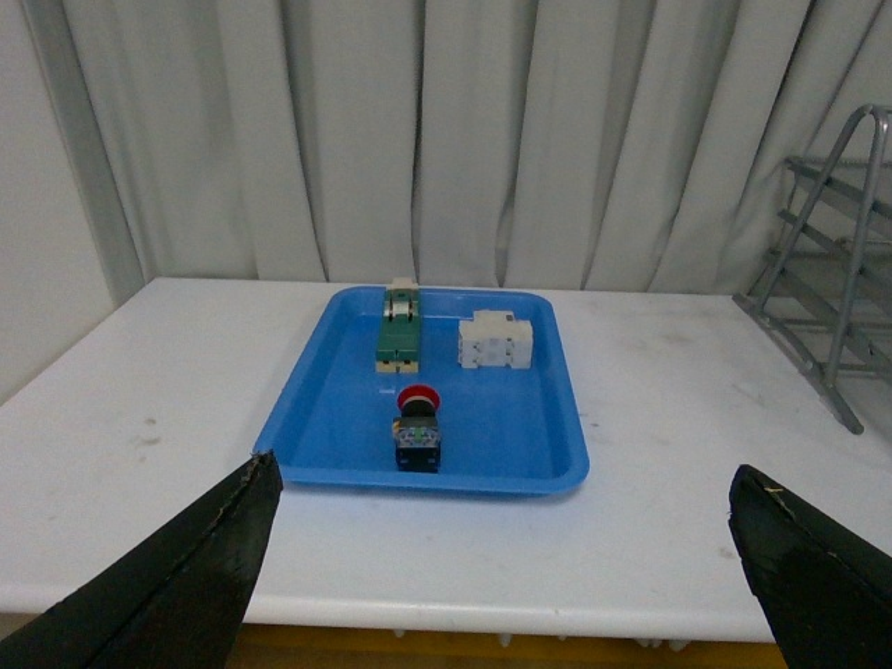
Relative to the gripper, the blue tray seen at (509, 421) is on the right.
Along the tool axis, the blue tray seen at (509, 421) sits beyond the tool tip by 33.9 cm.
